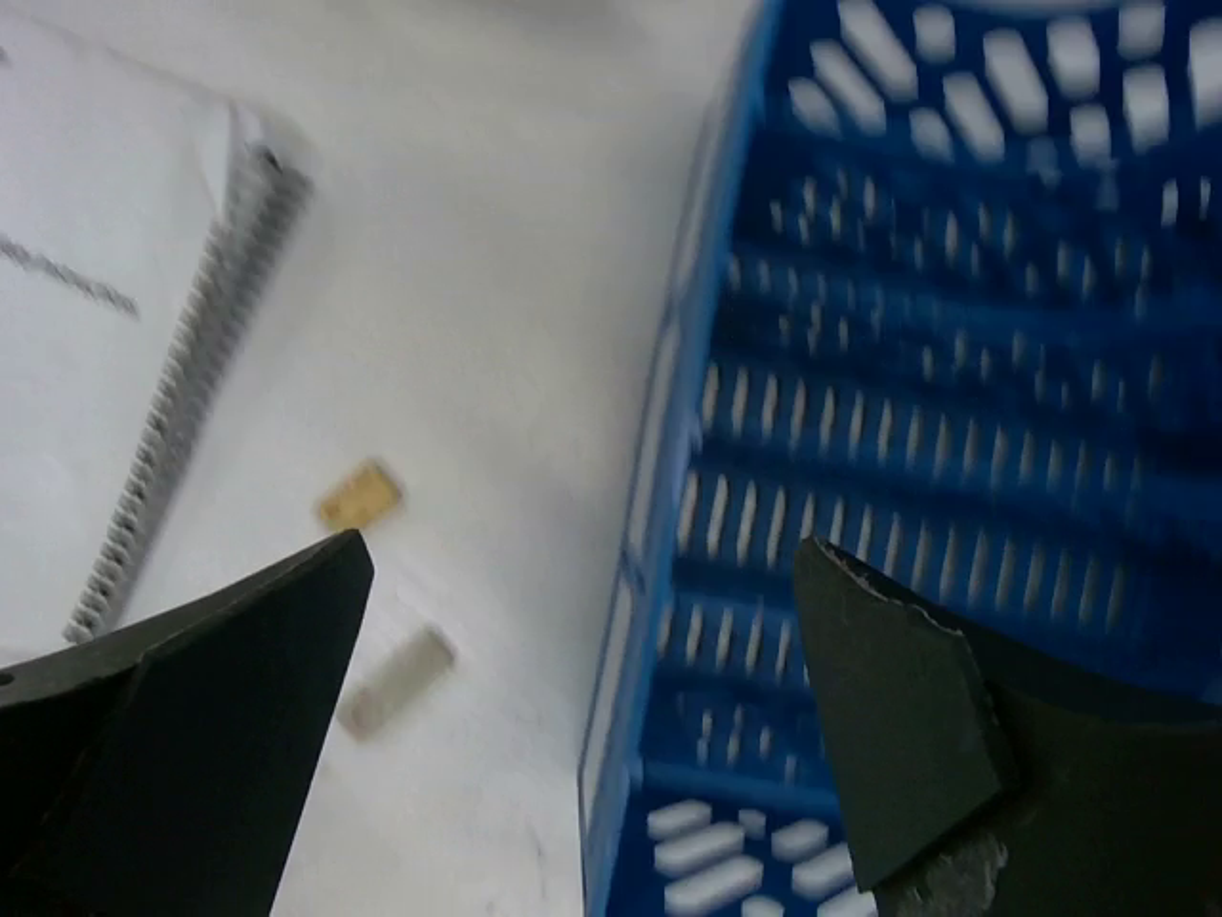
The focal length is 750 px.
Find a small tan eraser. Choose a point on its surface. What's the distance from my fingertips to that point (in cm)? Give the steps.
Where the fingertips would meet: pixel (579, 553), depth ≈ 14.9 cm
Small tan eraser: pixel (367, 495), depth ≈ 33.3 cm
Forward = object depth − fingertip depth = 33.3 − 14.9 = 18.4 cm
Right of the fingertips ≈ -10.3 cm
Down from the fingertips ≈ -0.5 cm
Distance = √(forward² + right² + down²) = √(18.4² + (-10.3)² + (-0.5)²) = 21.1 cm
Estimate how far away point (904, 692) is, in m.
0.096
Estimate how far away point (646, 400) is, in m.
0.346
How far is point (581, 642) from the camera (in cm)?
34.6
